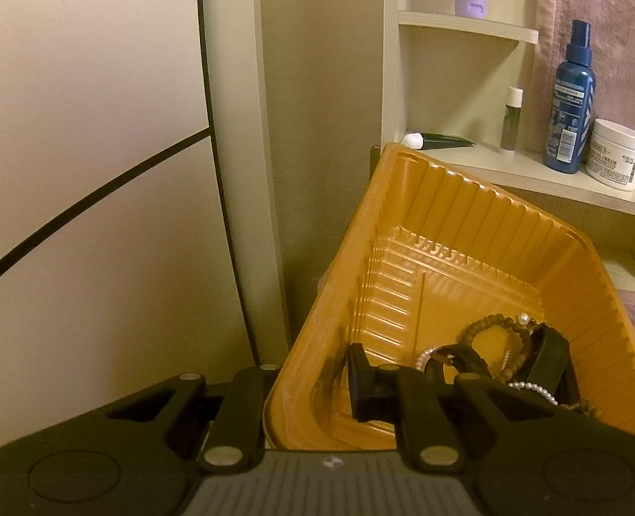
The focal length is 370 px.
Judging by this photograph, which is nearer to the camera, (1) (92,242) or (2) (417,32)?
(1) (92,242)

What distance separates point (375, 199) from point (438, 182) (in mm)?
111

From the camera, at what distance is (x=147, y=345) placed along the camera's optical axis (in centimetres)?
37.6

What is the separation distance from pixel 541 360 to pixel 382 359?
10.1cm

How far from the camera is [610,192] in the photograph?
0.874ft

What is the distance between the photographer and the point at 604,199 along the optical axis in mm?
265

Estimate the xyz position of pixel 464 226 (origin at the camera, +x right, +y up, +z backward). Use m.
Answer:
(0.130, 0.029, -0.309)

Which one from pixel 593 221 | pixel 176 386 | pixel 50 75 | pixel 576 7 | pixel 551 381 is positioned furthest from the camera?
pixel 593 221

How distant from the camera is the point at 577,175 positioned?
294 mm

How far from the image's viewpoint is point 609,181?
10.82 inches

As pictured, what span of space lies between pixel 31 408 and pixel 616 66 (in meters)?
0.644

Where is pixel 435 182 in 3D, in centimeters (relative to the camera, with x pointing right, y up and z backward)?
(9.9, 6.5, -29.7)

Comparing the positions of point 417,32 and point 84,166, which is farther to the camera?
point 417,32

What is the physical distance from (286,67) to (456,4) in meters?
0.219

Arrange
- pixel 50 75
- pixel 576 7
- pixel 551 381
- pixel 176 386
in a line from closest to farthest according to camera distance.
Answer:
pixel 176 386 → pixel 551 381 → pixel 50 75 → pixel 576 7

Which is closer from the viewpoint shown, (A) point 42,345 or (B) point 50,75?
(B) point 50,75

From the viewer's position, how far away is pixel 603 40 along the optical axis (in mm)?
241

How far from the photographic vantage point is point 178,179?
0.384 m

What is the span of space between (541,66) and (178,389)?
40.4 centimetres

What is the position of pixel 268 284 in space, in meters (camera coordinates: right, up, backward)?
(-0.075, -0.041, -0.555)

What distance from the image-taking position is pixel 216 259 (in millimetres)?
483

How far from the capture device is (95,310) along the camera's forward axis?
0.299m

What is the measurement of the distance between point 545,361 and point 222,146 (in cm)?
41.3
